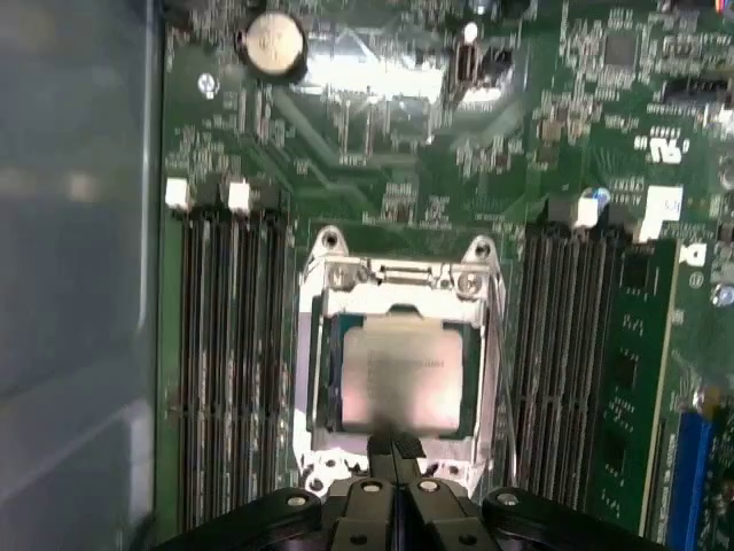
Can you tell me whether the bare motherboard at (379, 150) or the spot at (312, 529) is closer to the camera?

spot at (312, 529)

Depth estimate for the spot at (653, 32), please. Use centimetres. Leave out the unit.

16.3

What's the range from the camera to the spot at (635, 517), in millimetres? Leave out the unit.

148

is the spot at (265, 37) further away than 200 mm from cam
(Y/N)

N.

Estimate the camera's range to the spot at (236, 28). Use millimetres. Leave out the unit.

162

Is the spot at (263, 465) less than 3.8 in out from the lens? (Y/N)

N.

